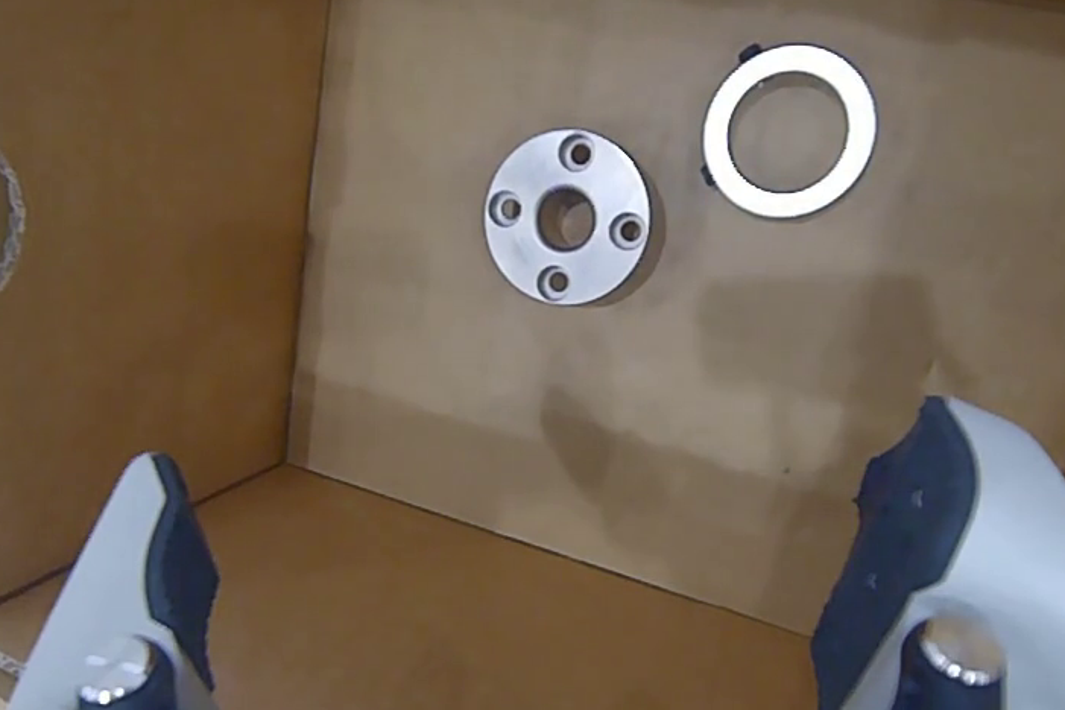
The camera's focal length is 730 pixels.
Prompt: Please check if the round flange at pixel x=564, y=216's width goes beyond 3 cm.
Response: Yep.

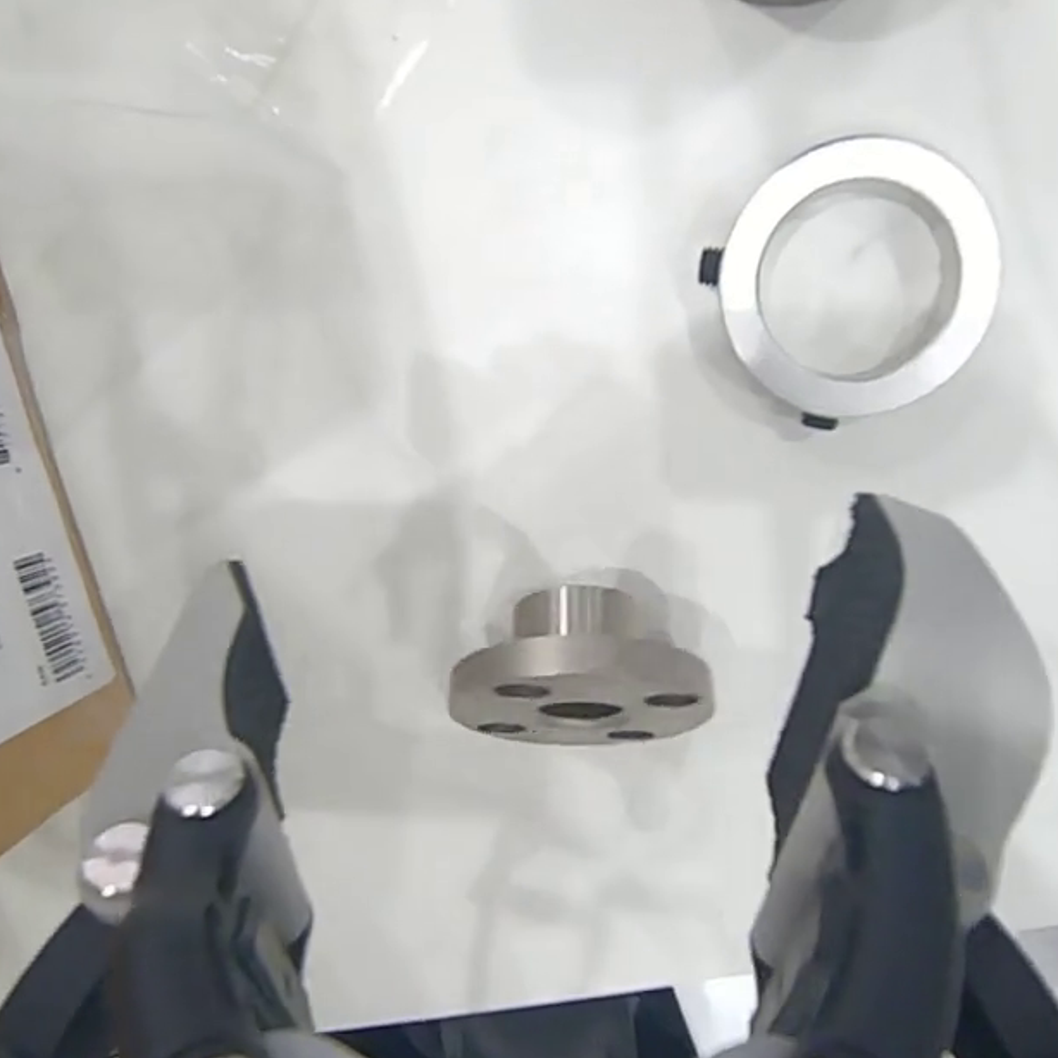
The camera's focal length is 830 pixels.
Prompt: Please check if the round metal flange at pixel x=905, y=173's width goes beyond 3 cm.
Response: Yep.

